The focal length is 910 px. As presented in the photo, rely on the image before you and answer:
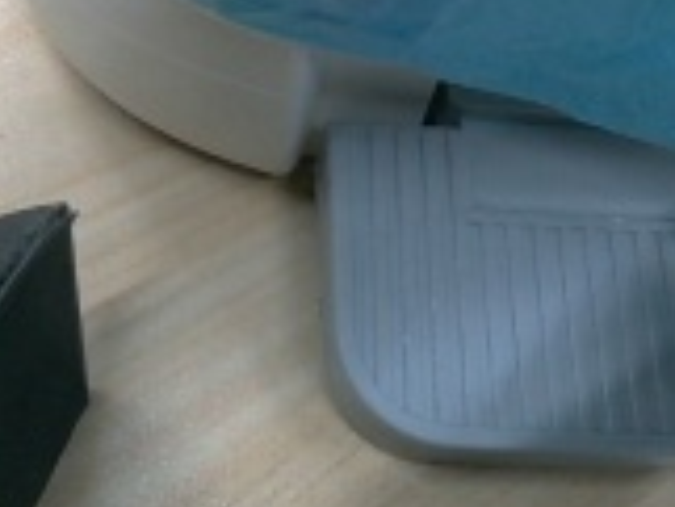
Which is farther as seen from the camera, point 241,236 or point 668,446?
point 241,236

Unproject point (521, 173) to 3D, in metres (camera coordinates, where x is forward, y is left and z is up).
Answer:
(0.106, -0.022, 0.009)

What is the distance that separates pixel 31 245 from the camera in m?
0.080

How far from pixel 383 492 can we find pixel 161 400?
28mm

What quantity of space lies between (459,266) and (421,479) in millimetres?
26

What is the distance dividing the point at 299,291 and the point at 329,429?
0.060ft

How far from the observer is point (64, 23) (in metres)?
0.114

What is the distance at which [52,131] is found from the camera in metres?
0.123

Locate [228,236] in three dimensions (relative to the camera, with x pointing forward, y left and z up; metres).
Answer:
(0.119, 0.014, 0.002)

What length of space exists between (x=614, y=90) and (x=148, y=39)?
5.3cm

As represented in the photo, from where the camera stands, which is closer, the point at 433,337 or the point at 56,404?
the point at 56,404

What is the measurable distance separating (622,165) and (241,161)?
0.049m

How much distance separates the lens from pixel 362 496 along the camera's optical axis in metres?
0.106

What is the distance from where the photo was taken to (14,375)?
0.075 meters

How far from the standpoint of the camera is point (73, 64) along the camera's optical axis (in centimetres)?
12.4

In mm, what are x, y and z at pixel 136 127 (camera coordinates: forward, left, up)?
(125, 28, 17)

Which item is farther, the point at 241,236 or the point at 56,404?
the point at 241,236

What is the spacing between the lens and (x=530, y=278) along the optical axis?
9.8 cm

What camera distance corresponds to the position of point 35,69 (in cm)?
12.7

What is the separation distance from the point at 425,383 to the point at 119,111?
5.7 centimetres

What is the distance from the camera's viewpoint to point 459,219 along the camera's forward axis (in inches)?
4.17
